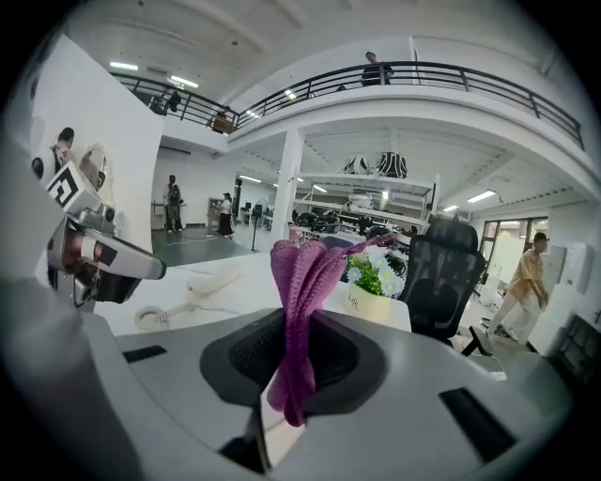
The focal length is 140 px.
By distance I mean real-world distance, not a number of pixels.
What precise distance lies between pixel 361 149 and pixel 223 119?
12.970ft

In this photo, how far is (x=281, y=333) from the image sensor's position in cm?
8.7

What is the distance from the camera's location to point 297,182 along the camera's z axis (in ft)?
7.709

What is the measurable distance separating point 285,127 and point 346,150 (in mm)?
1620

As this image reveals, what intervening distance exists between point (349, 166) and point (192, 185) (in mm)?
4574

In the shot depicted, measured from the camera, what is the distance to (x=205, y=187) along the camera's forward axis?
410.2 centimetres

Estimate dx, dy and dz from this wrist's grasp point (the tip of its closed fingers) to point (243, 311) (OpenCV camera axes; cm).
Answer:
(-12.1, 11.9, 19.2)

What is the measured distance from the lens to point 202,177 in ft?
12.863

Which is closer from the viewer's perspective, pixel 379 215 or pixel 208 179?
pixel 379 215

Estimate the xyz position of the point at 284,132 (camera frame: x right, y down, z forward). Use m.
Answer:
(-0.263, -1.931, 2.244)

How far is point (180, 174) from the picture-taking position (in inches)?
131.47

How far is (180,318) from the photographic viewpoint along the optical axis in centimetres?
22.0

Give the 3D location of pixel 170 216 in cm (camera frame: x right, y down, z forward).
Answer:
(-361.9, -61.1, 318.1)

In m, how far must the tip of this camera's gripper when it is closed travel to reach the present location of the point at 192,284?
0.311

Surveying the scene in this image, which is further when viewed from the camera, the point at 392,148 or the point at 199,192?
the point at 199,192

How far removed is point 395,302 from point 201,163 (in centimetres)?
548.4

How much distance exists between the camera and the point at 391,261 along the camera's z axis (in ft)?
5.230

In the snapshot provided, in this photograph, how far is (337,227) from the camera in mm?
2082

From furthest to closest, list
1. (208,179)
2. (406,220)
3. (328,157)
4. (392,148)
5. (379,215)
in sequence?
(208,179) > (328,157) > (392,148) > (379,215) > (406,220)

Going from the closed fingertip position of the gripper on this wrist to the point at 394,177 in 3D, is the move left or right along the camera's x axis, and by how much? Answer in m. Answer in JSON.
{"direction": "right", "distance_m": 1.168}

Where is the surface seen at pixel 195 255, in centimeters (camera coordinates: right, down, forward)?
(-194.7, 32.2, 234.0)

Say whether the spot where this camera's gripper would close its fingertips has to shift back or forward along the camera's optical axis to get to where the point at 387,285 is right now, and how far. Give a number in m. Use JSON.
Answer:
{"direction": "forward", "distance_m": 0.155}

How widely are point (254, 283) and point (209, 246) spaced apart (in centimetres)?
313.9

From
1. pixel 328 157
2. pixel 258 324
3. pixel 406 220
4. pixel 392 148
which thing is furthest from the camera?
pixel 328 157

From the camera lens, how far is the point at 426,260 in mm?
710

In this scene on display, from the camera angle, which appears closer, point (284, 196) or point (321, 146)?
point (284, 196)

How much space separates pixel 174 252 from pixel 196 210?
2392 mm
